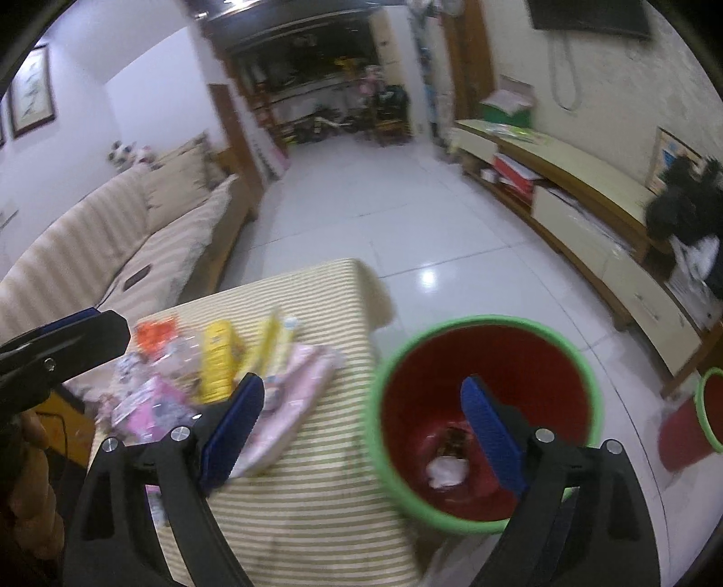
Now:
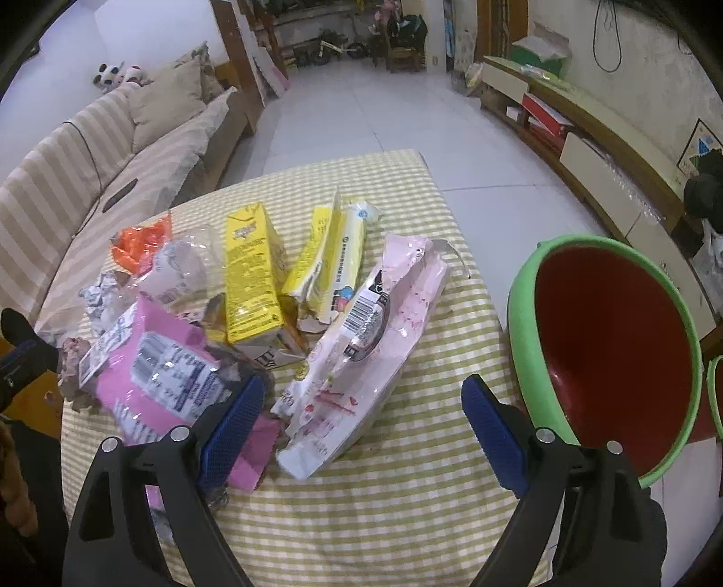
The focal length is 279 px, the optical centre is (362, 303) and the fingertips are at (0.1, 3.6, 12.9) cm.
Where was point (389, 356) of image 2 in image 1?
[281, 417]
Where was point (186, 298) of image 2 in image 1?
[186, 377]
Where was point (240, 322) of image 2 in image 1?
[208, 393]
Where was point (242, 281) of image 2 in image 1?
[212, 371]
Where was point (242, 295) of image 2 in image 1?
[211, 379]
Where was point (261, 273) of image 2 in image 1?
[222, 366]
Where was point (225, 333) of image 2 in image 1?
[200, 399]
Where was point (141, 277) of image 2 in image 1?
[156, 361]
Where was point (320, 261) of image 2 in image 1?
[257, 359]
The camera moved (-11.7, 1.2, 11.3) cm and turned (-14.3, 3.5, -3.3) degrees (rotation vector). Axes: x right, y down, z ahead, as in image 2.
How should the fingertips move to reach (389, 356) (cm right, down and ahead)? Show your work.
Same point in image 1: (281, 417)
Lens distortion: too large to triangulate
Estimated depth ≈ 16.6 cm
Right of the camera = (x - centre x) × depth / focal length = (389 - 362) × 16.6 / 279 = 1.6 cm
Down from the camera = (y - centre y) × depth / focal length = (356 - 303) × 16.6 / 279 = 3.2 cm
Offset = (right, down, depth) - fingertips = (1.6, 3.2, 16.6) - (0.1, 3.6, 12.9) = (1.5, -0.4, 3.7) cm
Between the fingers? no
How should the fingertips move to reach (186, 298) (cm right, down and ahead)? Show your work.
Same point in image 1: (186, 377)
Lens distortion: too large to triangulate
Estimated depth ≈ 23.2 cm
Right of the camera ≈ -17.0 cm
Down from the camera ≈ -0.5 cm
Offset = (right, down, depth) - fingertips = (-17.0, -0.5, 23.2) - (0.1, 3.6, 12.9) = (-17.1, -4.1, 10.3) cm
Between the fingers? no
